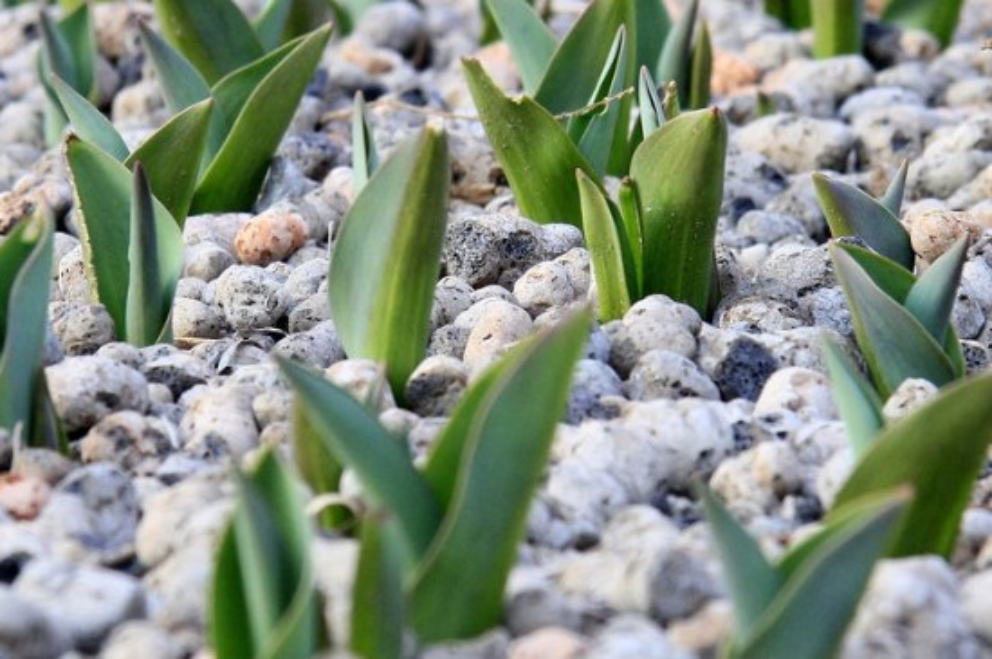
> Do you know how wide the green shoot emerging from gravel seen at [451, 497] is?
Approx. 57 mm.
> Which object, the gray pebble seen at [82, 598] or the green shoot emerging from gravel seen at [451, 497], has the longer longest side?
The green shoot emerging from gravel.
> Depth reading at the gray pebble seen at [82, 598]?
Approx. 570 mm.
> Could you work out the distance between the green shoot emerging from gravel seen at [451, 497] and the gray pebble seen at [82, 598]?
Approx. 78 mm.
